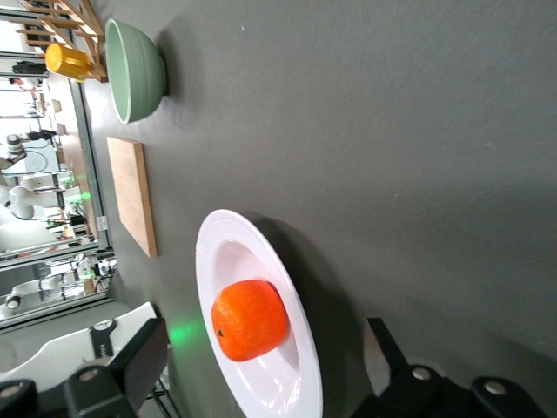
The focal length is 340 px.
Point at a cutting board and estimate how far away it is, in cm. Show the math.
Pixel: (126, 154)
Endpoints: (124, 138), (138, 243)
Apparent size = √((138 − 124)² + (243 − 138)²) = 106 px
Physical size ≈ 23.9 cm
Depth = focal length × physical size ÷ apparent size = 340 × 23.9 ÷ 106 = 76.7 cm
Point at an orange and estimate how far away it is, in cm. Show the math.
Pixel: (248, 313)
Endpoints: (234, 283), (262, 353)
Apparent size = √((262 − 234)² + (353 − 283)²) = 75 px
Physical size ≈ 6.3 cm
Depth = focal length × physical size ÷ apparent size = 340 × 6.3 ÷ 75 = 28.6 cm
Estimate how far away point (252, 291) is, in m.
0.29
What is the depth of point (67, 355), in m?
0.69
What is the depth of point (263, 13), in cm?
26.0
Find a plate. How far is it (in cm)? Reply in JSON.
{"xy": [277, 383], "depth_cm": 31.4}
